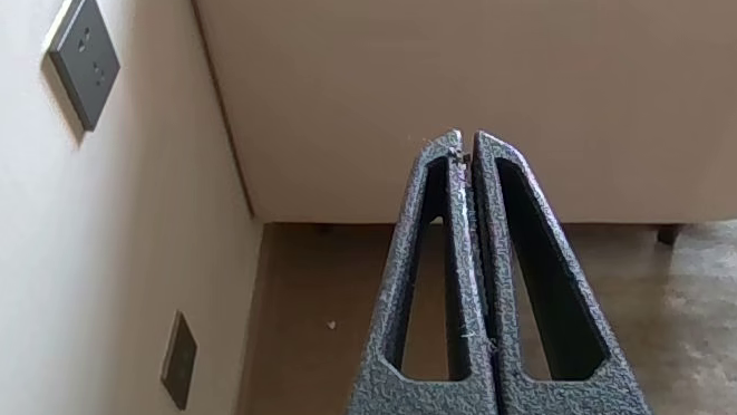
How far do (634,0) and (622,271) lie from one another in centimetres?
59.5

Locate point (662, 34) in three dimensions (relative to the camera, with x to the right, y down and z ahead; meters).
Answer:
(0.369, -0.217, 0.889)

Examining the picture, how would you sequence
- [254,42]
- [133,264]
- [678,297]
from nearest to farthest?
[133,264]
[254,42]
[678,297]

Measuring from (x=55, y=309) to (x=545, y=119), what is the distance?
70.0cm

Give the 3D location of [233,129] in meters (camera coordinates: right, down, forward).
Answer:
(-0.192, -0.110, 1.052)

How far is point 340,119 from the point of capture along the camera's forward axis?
1026 millimetres

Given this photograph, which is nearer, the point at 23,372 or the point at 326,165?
the point at 23,372

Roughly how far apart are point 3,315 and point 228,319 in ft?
1.957

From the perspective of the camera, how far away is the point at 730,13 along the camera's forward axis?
0.862 metres

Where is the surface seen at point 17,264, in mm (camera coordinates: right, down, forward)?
(-229, 38, 485)

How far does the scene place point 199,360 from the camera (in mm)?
913

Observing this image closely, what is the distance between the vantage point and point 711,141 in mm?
1035

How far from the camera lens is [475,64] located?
0.937m

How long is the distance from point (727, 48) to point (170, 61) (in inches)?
26.96

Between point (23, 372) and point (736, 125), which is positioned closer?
point (23, 372)

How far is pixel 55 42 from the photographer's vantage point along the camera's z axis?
1.722ft

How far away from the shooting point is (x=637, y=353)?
119.8cm

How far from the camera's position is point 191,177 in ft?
2.878

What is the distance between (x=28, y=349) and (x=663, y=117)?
846 millimetres

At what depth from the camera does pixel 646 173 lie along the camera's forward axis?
1.095 m

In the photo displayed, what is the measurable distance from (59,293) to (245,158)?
569 millimetres

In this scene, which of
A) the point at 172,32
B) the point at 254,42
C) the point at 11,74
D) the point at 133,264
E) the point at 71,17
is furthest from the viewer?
the point at 254,42

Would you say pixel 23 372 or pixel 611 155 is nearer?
pixel 23 372
